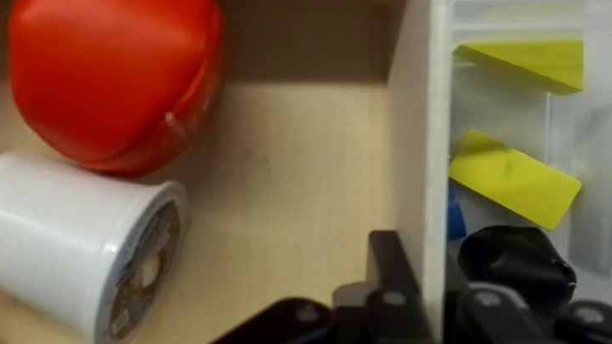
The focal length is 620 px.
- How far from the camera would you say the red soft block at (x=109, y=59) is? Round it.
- ~14 cm
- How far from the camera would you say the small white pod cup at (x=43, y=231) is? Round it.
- ~15 cm
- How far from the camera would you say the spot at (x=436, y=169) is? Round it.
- ~14 cm
